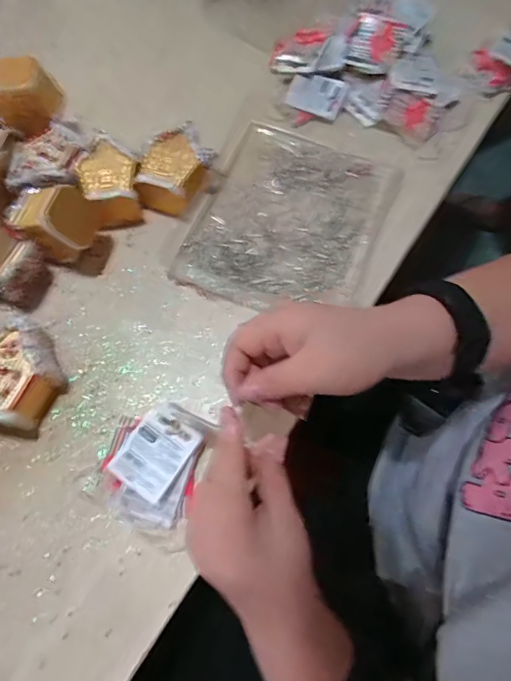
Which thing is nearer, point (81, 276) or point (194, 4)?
point (81, 276)

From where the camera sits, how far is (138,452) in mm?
332

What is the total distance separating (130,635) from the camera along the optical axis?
32.4 cm

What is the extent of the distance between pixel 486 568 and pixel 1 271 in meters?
0.396

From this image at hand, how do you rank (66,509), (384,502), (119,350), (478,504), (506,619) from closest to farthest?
(506,619), (478,504), (66,509), (119,350), (384,502)

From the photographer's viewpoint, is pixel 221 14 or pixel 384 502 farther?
pixel 221 14

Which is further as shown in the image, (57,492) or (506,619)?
(57,492)

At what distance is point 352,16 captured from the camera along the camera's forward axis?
1.516ft

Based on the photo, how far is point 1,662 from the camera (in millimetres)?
316

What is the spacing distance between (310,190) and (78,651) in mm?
422

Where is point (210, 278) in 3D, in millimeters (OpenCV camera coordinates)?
(-43, -60, 407)

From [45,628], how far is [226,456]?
195 mm

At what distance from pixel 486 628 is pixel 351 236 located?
0.302 metres

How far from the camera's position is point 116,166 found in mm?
394

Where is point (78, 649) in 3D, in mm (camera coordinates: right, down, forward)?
(-122, 207, 320)

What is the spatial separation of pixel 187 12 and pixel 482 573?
61.5 centimetres

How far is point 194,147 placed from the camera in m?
0.403

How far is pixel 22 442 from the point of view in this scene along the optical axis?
352mm

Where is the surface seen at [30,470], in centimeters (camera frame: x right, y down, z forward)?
(-17.6, 9.9, 34.8)

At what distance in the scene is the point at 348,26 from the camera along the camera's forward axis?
46.0cm

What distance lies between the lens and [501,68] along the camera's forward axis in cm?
47.1

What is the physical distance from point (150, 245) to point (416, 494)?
0.321 m

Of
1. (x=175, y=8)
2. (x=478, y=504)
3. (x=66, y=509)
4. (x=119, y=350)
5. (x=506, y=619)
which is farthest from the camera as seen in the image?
(x=175, y=8)
